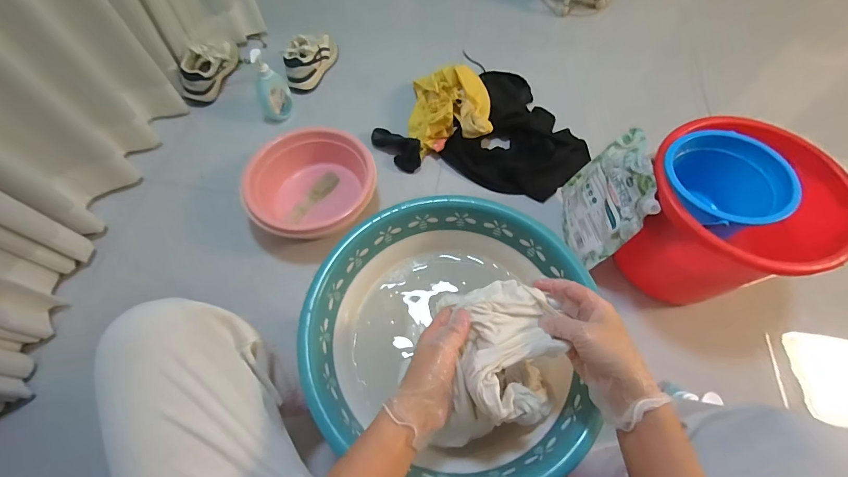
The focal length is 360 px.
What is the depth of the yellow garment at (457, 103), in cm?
105.1
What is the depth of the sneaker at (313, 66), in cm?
119.9
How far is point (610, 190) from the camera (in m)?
0.790
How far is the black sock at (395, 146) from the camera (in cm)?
104.0
